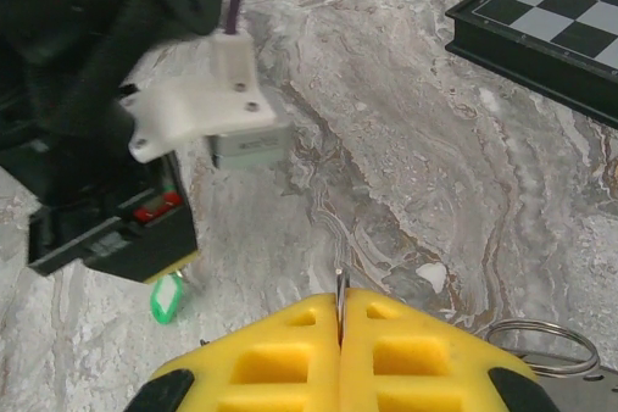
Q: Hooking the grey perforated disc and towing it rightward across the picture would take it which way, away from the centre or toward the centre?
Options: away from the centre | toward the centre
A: away from the centre
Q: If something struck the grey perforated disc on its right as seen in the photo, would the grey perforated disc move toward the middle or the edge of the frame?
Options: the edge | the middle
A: the middle
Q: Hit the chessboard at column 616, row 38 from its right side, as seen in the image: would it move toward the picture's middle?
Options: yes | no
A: yes
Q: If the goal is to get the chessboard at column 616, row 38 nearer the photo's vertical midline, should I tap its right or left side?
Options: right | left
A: right
